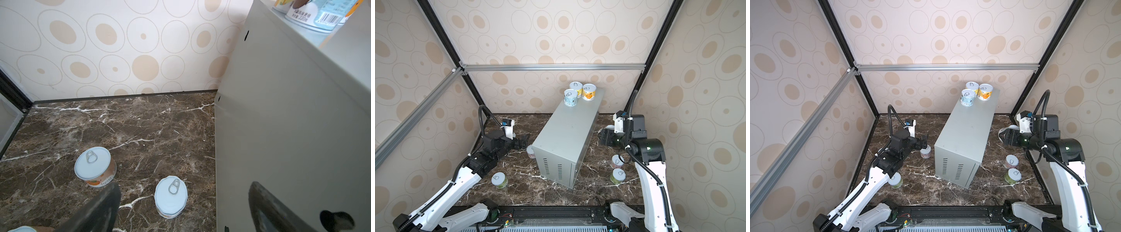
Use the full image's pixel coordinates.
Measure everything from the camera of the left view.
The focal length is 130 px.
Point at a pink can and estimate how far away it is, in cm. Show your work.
Location: (171, 196)
Opposite edges: (154, 197), (188, 197)
Apparent size = 188 − 154 = 34 px
Physical size ≈ 7.4 cm
Depth = focal length × physical size ÷ apparent size = 130 × 7.4 ÷ 34 = 28.3 cm
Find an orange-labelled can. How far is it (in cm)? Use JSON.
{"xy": [93, 166], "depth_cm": 30.4}
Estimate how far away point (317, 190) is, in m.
0.117
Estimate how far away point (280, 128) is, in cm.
17.4
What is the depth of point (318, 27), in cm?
19.6
